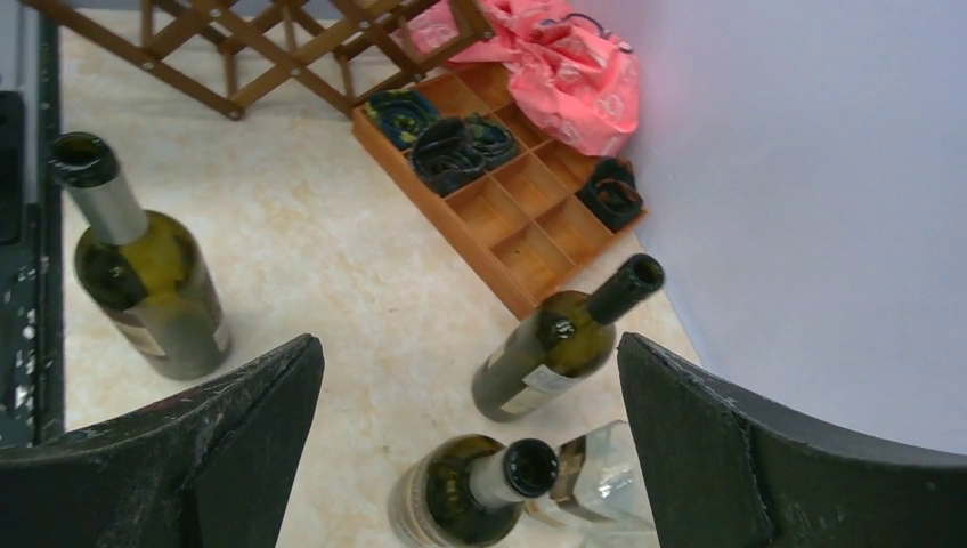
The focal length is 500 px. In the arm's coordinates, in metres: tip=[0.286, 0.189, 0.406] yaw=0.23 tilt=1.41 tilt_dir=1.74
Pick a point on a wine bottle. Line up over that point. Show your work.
Wine bottle: pixel (139, 263)
Going straight down, the gripper lands at: (340, 495)
Offset right in the picture ≈ -0.161 m
Offset up in the picture ≈ 0.109 m
Picture right, in the arm's axes = (cos(yaw), sin(yaw)) = (cos(0.23), sin(0.23)) = (0.974, 0.228)
Picture up, in the arm's axes = (-sin(yaw), cos(yaw)) = (-0.228, 0.974)
Move = offset right × picture right + offset up × picture up = -0.161 × (0.974, 0.228) + 0.109 × (-0.228, 0.974) = (-0.182, 0.069) m
New position = tip + move = (0.286, 0.189) + (-0.182, 0.069) = (0.104, 0.258) m
Distance to move = √((-0.182)² + 0.069²) = 0.195 m
Lined up before moving (within 0.02 m)? 0.195 ≥ 0.02, so no
